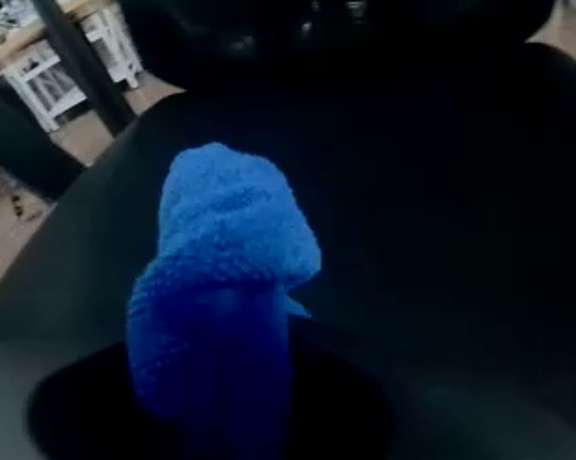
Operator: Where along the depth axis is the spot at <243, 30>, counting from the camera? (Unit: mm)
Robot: around 265 mm
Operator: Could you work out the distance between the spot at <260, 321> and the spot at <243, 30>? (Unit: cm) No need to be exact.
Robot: around 31 cm
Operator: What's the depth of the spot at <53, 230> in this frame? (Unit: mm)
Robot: around 192 mm
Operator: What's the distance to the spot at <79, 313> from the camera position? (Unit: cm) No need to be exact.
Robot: around 15 cm
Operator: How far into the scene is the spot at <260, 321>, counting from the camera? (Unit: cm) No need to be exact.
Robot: around 8 cm
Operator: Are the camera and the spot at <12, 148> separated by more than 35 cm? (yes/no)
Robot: no
